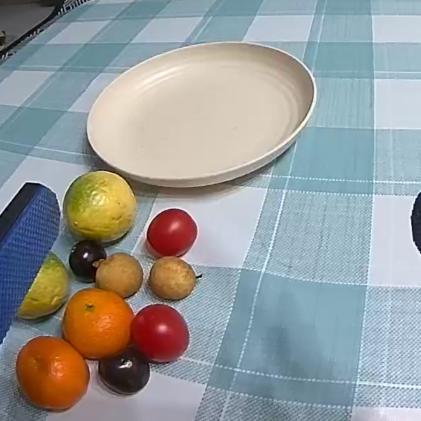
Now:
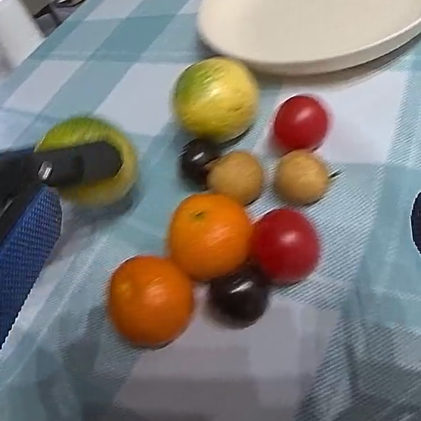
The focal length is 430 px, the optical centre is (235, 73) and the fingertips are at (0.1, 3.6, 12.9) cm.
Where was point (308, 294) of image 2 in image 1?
[179, 371]
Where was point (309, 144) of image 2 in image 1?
[178, 251]
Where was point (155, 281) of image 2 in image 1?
[57, 357]
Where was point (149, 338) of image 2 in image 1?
[53, 403]
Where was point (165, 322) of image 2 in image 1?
[65, 391]
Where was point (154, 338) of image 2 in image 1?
[57, 403]
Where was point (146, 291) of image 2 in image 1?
[50, 365]
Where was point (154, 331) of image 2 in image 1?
[57, 397]
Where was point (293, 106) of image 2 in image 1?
[166, 218]
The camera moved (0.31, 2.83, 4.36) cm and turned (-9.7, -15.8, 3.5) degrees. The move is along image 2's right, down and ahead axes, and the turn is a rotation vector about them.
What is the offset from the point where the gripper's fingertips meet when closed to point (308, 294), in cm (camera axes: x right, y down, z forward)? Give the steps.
In image 1: (179, 371)
Lens distortion: too large to triangulate
Depth ≈ 15.9 cm
Right of the camera ≈ 3.0 cm
Down from the camera ≈ 9.1 cm
From the fingertips = (right, down, depth) - fingertips = (3.0, 9.1, 15.9) - (0.1, 3.6, 12.9) = (2.9, 5.5, 3.0) cm
Between the fingers? no
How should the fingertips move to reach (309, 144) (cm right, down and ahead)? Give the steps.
In image 1: (178, 251)
Lens distortion: too large to triangulate
Depth ≈ 20.9 cm
Right of the camera = (x - centre x) · depth / focal length = (309 - 235) · 20.9 / 430 = 3.6 cm
Down from the camera = (y - centre y) · depth / focal length = (144 - 73) · 20.9 / 430 = 3.5 cm
From the fingertips = (right, down, depth) - fingertips = (3.6, 3.5, 20.9) - (0.1, 3.6, 12.9) = (3.5, -0.1, 8.0) cm
Between the fingers? no
